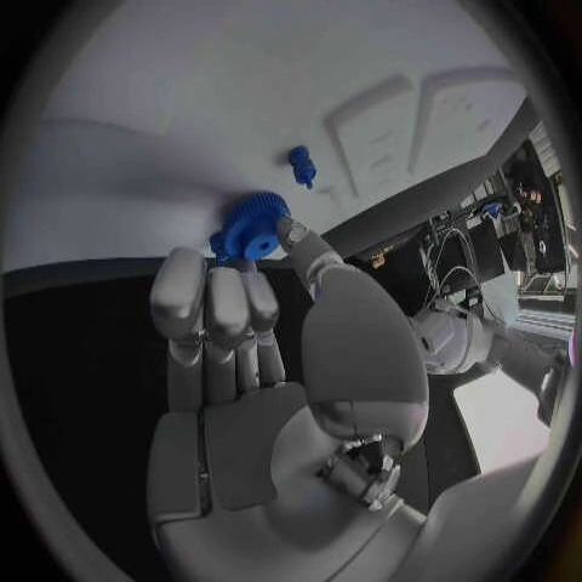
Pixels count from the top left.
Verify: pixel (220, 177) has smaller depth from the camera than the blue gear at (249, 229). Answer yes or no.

Yes

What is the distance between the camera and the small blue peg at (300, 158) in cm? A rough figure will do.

Roughly 8 cm from the viewpoint.

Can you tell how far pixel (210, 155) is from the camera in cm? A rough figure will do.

Depth: 7 cm.

